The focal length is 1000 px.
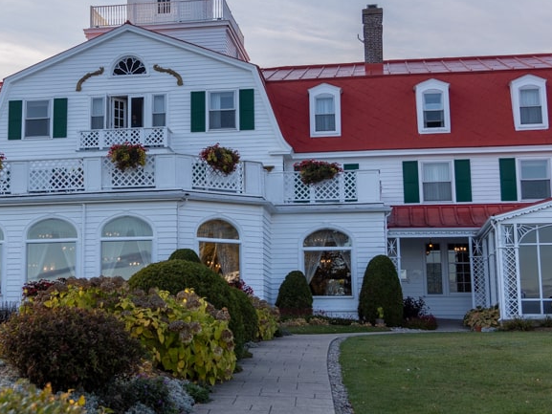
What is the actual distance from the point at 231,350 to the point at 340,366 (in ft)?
7.91

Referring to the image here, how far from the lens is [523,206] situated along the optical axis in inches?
1148

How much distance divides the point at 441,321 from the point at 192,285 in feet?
49.1

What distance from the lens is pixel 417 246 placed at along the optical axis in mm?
29940

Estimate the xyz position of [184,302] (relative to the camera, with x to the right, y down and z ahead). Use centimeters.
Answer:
(-122, 127, 1327)

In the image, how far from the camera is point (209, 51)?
2829 centimetres

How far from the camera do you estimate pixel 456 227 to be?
27.9m

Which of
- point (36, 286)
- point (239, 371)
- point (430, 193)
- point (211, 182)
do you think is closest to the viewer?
point (239, 371)

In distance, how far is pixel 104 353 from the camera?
10.3 metres

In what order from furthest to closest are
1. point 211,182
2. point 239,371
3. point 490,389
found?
point 211,182, point 239,371, point 490,389

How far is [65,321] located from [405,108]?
72.1 feet

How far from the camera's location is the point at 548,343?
17.5 m

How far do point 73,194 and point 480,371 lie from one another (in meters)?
13.1

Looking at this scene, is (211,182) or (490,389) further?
(211,182)

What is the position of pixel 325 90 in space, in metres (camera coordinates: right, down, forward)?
(1.52, -3.61, 31.06)

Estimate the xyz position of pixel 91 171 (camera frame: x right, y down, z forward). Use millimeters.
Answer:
(-4506, -858, 24095)

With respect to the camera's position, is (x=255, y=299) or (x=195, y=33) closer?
(x=255, y=299)

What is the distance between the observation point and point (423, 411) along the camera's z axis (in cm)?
1072

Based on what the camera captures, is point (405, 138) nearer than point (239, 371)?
No

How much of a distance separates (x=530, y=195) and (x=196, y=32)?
11.9 metres

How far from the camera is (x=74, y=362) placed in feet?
33.4

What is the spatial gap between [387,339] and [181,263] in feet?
18.8

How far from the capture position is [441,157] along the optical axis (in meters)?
30.3
